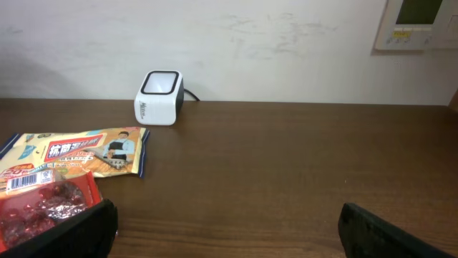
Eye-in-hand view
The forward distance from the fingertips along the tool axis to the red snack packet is 121 mm.
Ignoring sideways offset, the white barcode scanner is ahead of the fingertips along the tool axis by 399 mm.
